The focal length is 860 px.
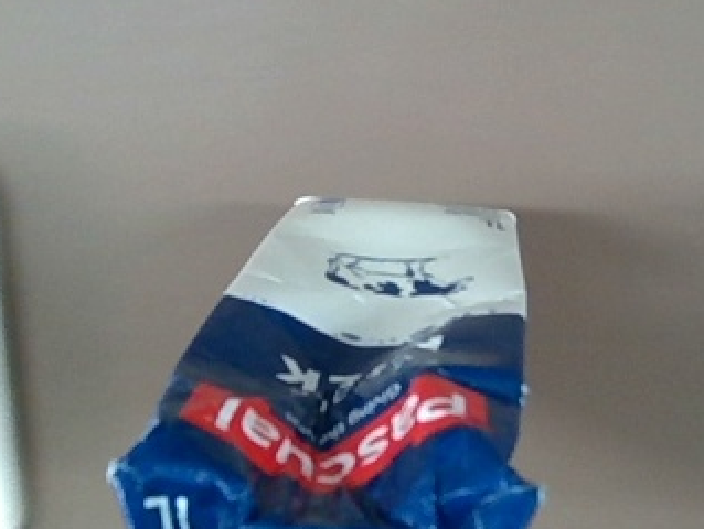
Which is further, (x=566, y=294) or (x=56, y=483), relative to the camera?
(x=56, y=483)

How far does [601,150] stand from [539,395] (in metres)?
0.112

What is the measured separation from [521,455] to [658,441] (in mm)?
61

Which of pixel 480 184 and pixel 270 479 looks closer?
pixel 270 479

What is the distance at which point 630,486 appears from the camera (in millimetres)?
381

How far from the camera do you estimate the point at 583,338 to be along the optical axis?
0.368 m

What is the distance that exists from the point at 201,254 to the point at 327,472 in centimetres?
27.8

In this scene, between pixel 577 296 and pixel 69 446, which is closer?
pixel 577 296

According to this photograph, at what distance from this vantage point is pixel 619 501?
0.384 m

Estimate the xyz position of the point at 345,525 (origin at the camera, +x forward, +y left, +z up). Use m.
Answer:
(0.109, 0.001, -0.033)

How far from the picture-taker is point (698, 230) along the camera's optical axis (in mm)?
348

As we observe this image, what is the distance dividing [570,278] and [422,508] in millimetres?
267

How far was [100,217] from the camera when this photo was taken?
394 mm

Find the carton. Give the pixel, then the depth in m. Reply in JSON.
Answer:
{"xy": [347, 411], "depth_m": 0.139}

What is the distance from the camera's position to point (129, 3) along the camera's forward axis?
0.368m

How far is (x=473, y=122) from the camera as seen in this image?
35.4 cm

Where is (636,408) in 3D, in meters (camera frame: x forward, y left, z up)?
(0.372, -0.126, -0.064)

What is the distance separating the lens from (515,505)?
114 mm
